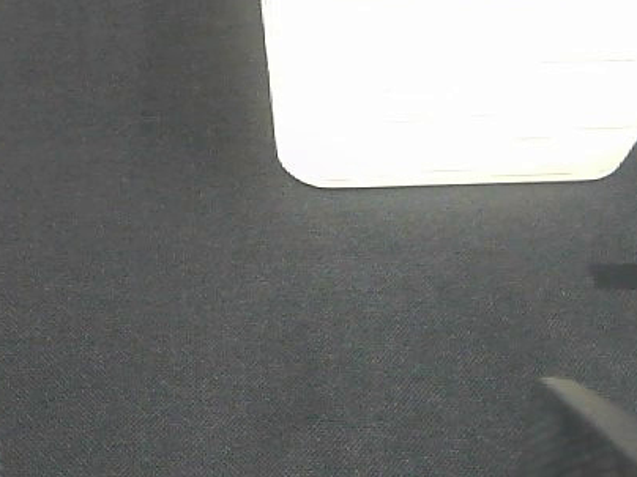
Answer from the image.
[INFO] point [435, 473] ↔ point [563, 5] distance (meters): 0.222
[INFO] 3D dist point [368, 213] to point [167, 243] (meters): 0.118
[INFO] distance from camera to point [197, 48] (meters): 0.552
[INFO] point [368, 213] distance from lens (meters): 0.466
